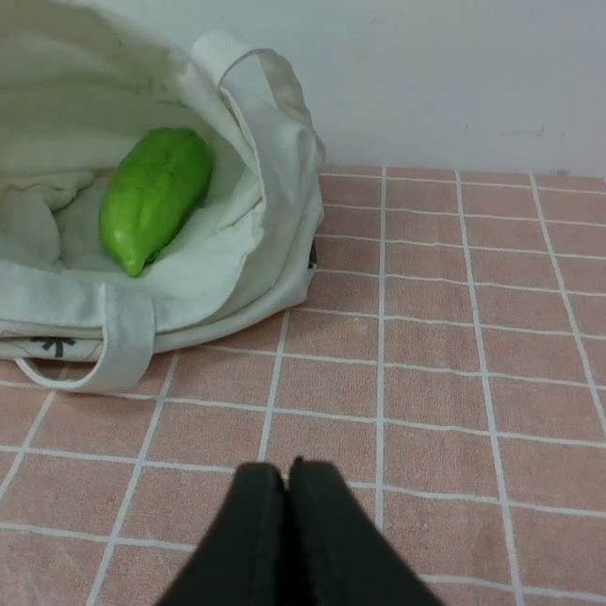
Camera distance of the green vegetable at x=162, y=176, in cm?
~41.4 cm
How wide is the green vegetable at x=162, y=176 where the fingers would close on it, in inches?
~1.6 in
